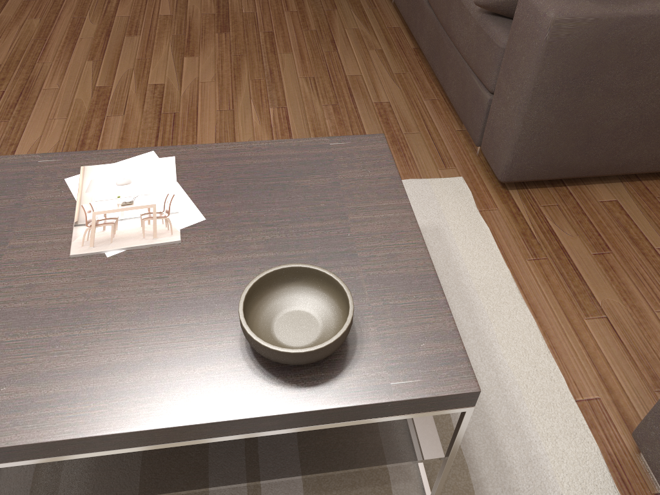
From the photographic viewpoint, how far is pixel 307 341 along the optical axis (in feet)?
3.65

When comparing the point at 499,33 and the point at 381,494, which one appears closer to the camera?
the point at 381,494

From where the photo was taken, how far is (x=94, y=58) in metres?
3.10

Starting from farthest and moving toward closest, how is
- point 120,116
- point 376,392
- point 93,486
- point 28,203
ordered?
point 120,116, point 28,203, point 93,486, point 376,392

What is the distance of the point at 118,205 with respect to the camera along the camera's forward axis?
4.55 ft

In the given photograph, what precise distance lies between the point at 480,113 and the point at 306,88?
3.11 feet

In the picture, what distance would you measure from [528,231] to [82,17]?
2919 mm

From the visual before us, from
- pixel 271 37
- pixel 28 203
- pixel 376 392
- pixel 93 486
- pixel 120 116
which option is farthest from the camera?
pixel 271 37

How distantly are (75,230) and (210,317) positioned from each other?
0.42m

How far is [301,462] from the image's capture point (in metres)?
1.25

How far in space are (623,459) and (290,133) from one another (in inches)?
72.2

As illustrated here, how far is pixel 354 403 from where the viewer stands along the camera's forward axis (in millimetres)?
1030

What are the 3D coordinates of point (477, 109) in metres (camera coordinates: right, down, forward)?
(0.63, -0.59, 2.45)

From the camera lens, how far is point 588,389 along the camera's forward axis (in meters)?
1.71

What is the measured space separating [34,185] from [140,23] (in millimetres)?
2346

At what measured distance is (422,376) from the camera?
42.3 inches

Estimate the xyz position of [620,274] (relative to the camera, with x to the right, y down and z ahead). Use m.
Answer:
(1.04, 0.10, 2.06)

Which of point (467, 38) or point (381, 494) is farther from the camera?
point (467, 38)

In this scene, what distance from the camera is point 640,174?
2.49m

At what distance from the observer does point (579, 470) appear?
152 cm

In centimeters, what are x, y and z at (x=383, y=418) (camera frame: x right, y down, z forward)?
(10, 32, 108)

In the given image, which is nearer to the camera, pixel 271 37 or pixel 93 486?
pixel 93 486

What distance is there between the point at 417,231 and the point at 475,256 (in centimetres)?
80
